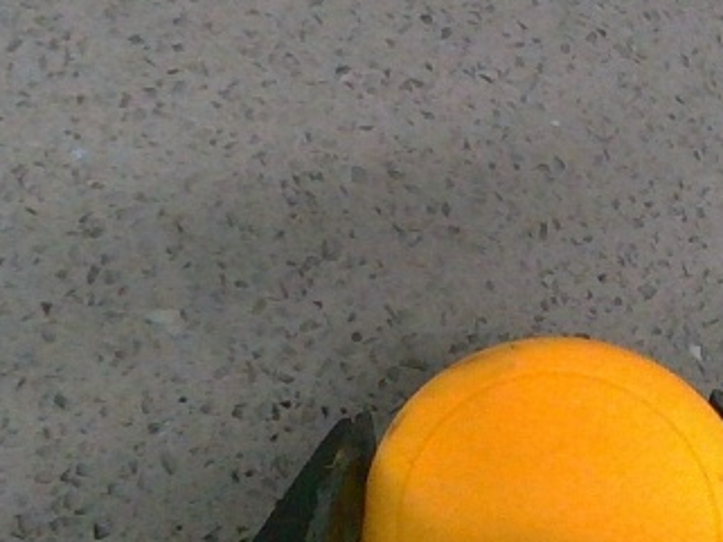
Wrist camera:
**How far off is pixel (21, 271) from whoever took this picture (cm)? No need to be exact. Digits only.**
16

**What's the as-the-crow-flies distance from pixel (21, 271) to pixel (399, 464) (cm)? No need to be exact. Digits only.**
10

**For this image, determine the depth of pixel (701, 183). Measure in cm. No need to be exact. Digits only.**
18

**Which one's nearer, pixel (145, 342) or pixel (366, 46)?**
pixel (145, 342)

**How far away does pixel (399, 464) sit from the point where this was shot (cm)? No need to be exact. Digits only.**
8

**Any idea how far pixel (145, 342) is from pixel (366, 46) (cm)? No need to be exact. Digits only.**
8

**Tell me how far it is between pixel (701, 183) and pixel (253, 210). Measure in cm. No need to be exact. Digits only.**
9

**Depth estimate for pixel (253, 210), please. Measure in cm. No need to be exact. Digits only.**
17

